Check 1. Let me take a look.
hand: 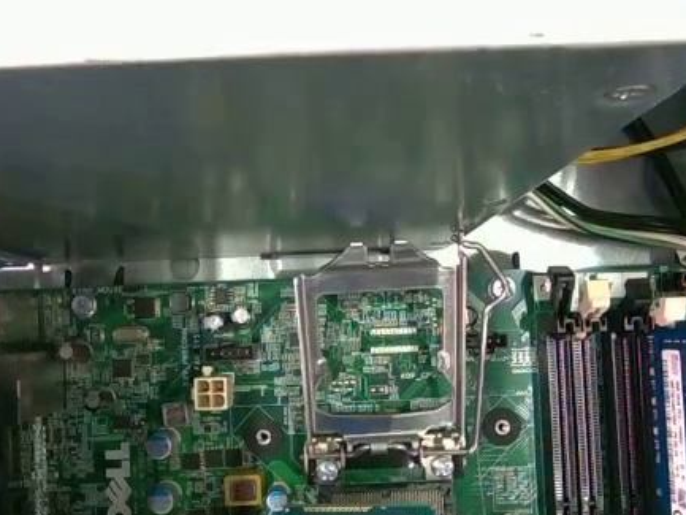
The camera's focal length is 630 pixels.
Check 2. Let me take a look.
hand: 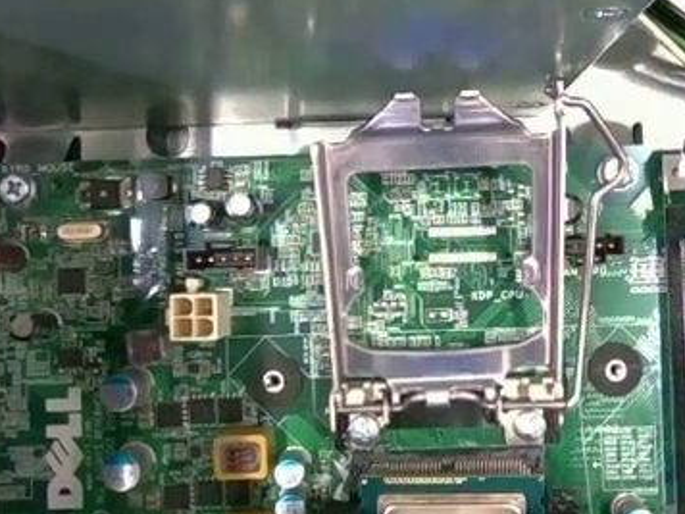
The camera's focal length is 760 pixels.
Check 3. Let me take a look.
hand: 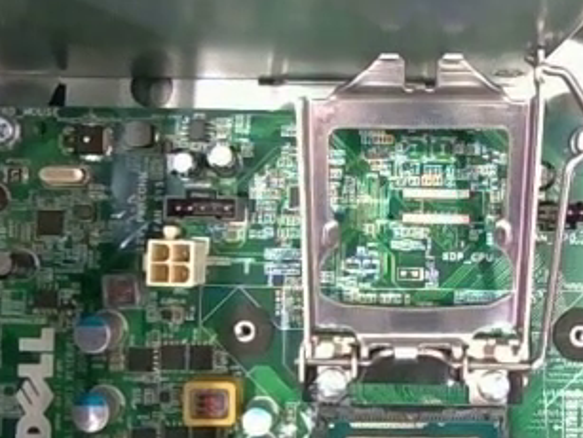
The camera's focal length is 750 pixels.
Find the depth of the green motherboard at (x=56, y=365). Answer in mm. 175
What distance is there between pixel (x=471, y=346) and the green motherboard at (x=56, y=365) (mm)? 93
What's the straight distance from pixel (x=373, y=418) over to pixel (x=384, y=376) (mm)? 9
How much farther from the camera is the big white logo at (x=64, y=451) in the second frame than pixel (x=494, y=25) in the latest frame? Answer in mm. 48
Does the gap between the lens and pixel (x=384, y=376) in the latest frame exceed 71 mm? yes
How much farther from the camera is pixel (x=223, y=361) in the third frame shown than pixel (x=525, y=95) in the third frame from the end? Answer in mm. 97
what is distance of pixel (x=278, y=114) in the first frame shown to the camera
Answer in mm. 77
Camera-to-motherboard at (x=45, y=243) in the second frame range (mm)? 174
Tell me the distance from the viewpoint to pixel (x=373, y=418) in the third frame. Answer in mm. 164
